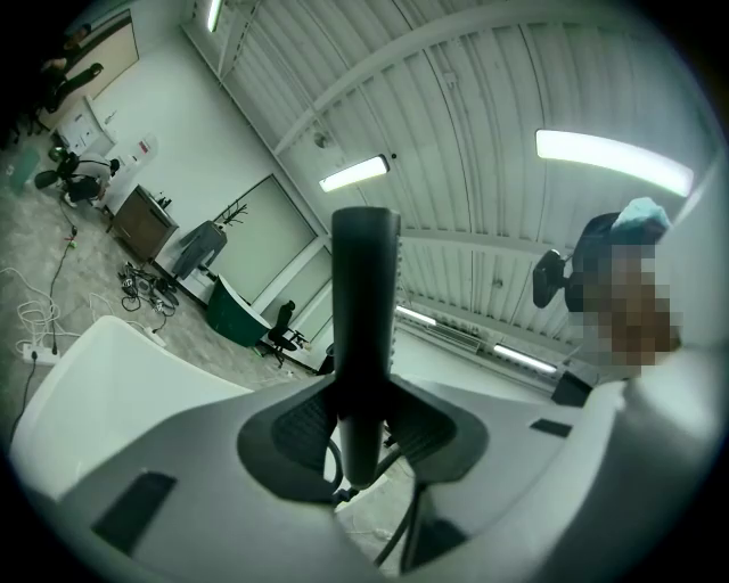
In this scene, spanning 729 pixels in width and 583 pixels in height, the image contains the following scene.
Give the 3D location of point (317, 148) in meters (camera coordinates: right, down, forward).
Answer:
(-0.636, -2.001, 1.982)

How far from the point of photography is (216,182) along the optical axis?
6.425ft

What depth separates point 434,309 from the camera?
3.140 meters

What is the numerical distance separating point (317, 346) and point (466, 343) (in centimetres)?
344.3

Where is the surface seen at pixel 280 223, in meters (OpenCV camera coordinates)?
(-1.550, -1.260, 2.972)

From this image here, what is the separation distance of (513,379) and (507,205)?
3.659 m

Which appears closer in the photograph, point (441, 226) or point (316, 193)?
point (441, 226)

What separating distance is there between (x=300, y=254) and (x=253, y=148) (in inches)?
85.24

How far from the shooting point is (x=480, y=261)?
1.906 meters

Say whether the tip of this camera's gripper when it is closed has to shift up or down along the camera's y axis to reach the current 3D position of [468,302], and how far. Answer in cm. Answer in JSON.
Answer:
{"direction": "down", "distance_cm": 16.1}

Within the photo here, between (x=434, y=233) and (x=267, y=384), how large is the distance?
116.26 inches

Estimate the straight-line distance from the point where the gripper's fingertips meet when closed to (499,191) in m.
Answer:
1.855

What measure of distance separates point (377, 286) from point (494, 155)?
68.76 inches

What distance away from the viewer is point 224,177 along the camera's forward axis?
2010 millimetres

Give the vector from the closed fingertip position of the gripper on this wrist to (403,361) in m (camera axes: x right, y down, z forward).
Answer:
(1.053, 1.789, 4.027)

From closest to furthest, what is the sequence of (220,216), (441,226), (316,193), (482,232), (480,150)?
1. (480,150)
2. (482,232)
3. (441,226)
4. (220,216)
5. (316,193)

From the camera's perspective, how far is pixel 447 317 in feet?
11.126

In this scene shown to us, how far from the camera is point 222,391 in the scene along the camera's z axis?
602 mm

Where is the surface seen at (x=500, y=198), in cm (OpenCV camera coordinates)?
(125.8, -83.1, 120.2)

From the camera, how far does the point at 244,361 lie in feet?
6.738

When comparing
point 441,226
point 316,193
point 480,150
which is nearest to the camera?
point 480,150

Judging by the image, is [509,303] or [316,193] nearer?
[509,303]

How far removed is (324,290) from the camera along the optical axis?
12.866ft

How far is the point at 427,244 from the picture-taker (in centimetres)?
203.7

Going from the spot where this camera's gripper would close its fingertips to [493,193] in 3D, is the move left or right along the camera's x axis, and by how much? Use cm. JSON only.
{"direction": "right", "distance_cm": 118.1}

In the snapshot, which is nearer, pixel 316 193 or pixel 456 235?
pixel 456 235

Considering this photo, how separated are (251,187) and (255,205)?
0.327m
